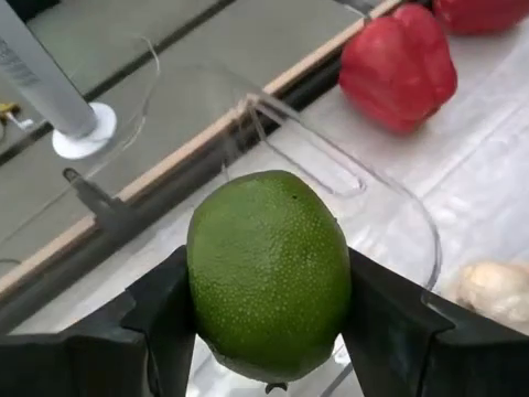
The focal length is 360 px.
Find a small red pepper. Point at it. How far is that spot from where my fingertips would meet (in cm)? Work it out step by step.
Where the fingertips would meet: at (265, 264), depth ≈ 11.0 cm
Small red pepper: at (397, 73), depth ≈ 24.4 cm
Ahead = object depth - fingertip depth = 24.4 - 11.0 = 13.4 cm
Right of the fingertips ≈ 10.3 cm
Down from the fingertips ≈ -10.8 cm
Total distance = √(ahead² + right² + down²) = √(13.4² + 10.3² + (-10.8)²) = 20.1 cm
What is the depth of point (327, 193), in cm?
27.2
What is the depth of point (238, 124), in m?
0.299
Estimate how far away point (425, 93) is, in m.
0.244
